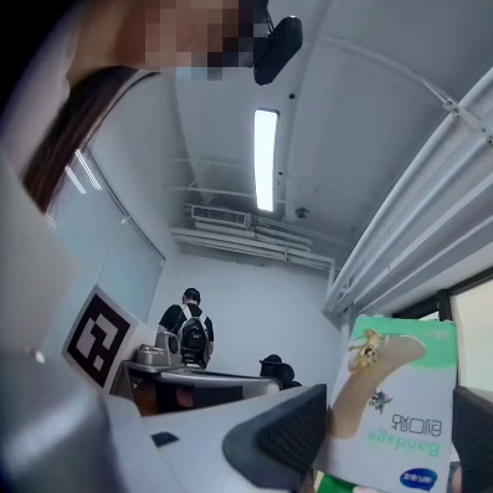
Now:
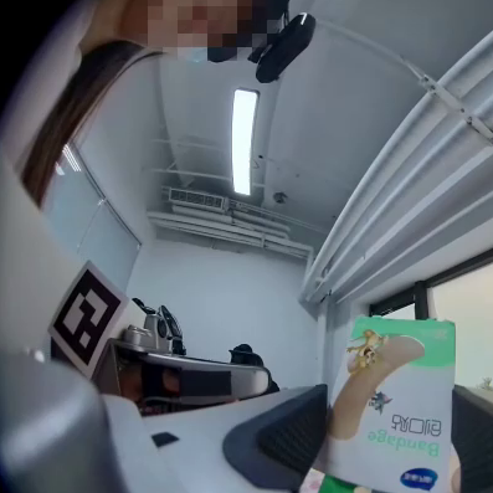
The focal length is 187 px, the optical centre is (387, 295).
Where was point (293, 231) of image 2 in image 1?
[315, 244]
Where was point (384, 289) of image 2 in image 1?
[407, 299]
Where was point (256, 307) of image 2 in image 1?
[280, 318]
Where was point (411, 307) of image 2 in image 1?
[435, 314]
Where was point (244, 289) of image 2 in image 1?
[268, 301]
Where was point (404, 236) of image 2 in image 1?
[426, 247]
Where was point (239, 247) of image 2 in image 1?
[262, 261]
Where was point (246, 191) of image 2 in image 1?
[269, 207]
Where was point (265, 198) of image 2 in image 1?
[286, 213]
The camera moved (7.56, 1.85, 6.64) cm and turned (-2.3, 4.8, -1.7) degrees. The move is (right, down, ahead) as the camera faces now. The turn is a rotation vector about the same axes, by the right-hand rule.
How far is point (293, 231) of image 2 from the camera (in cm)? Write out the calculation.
Same point in image 1: (315, 244)
Lens distortion: too large to triangulate
Depth ≈ 281.8 cm
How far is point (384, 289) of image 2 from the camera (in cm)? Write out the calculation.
Same point in image 1: (407, 299)
Lens distortion: small
With the camera's turn undone = (407, 299) rotated by (2.3, -4.8, 1.7) degrees = (391, 292)
Disparity in x = 391 − 384 = 7 px, too small to triangulate
Depth ≈ 187.7 cm
